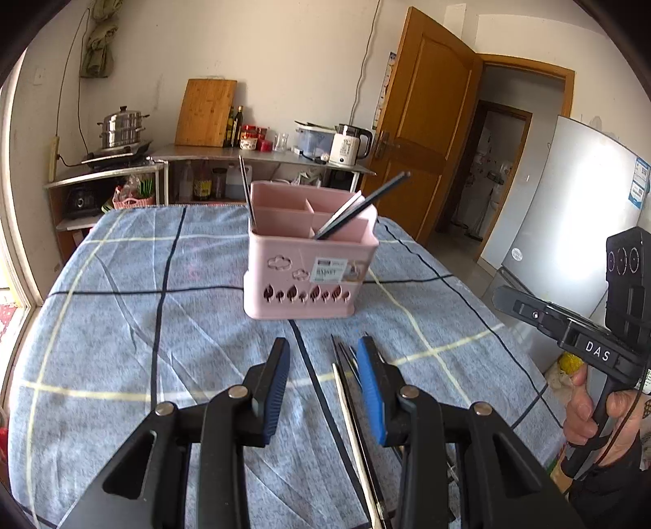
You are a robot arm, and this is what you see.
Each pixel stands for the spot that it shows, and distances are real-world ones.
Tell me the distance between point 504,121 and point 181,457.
3.785 m.
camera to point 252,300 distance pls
0.291 m.
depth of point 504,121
2.091 m.
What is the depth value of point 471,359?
0.304 m.
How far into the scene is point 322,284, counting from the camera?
0.295 m.
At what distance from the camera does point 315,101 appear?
1.336 m.
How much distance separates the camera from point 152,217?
0.432 m.
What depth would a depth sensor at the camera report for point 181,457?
0.054 m.
